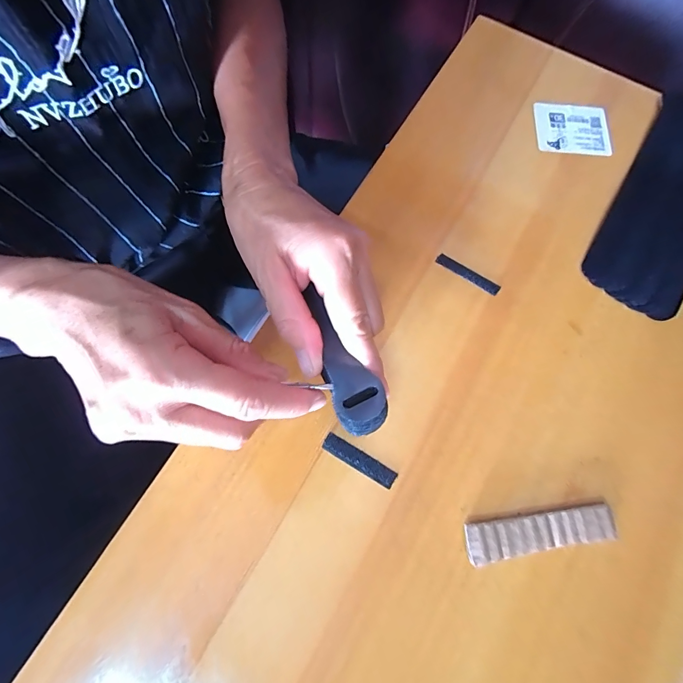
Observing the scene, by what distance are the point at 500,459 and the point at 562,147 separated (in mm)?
251

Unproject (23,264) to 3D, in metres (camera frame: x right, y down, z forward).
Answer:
(-0.159, -0.038, 0.187)

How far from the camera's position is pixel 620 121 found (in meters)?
0.310

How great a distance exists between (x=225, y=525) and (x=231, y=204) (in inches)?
7.10

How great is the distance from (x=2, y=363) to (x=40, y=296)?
0.627ft

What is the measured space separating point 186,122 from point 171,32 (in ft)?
0.230

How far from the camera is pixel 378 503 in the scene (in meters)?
0.217

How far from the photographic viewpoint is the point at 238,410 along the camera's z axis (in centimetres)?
17.4

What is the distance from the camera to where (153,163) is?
0.869 feet

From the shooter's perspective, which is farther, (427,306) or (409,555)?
(427,306)

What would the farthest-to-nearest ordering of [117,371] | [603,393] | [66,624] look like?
[603,393] → [66,624] → [117,371]

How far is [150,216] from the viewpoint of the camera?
0.902 feet

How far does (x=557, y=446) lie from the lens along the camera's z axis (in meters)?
0.227

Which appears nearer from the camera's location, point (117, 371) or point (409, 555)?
point (117, 371)

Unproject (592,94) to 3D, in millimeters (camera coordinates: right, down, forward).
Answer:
(214, -210, 319)

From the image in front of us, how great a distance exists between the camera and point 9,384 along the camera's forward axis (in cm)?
30.1

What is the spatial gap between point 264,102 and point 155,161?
88 mm

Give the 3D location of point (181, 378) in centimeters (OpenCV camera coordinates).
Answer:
(-6.9, 1.6, 16.1)

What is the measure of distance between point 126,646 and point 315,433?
0.142 meters

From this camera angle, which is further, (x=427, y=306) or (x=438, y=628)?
(x=427, y=306)

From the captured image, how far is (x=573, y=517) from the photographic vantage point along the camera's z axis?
0.213 m

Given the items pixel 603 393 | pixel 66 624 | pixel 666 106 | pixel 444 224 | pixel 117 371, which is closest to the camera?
pixel 117 371

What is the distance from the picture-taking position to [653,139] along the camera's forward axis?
30.3 centimetres
